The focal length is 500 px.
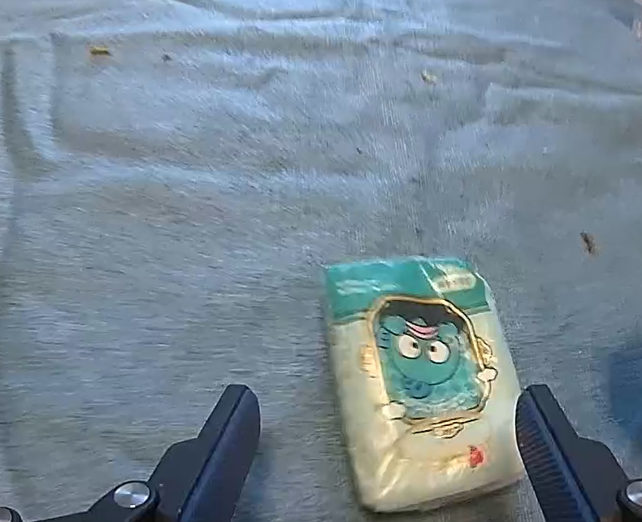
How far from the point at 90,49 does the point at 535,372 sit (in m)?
0.26

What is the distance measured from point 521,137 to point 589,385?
0.13 meters

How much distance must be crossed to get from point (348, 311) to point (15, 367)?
4.48 inches

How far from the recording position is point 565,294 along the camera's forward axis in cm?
18.9

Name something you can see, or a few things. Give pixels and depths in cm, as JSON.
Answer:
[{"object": "green tissue packet", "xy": [420, 381], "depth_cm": 13.6}]

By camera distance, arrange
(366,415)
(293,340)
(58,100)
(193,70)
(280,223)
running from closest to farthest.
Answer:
(366,415)
(293,340)
(280,223)
(58,100)
(193,70)

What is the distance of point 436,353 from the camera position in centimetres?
14.1

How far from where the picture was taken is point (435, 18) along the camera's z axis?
292mm

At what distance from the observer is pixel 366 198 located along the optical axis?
0.660 feet

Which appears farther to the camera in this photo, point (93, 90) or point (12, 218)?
point (93, 90)

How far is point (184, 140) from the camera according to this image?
8.06 inches

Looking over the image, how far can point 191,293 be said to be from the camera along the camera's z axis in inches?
6.60

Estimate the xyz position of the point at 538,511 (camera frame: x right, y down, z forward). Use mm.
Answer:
(70, 84, 140)

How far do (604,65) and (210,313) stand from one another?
325 millimetres

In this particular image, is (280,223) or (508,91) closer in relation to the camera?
(280,223)

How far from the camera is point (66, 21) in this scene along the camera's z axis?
0.24 m

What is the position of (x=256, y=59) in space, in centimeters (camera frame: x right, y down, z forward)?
(-3.5, -10.3, 24.1)

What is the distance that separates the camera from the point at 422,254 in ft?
0.62
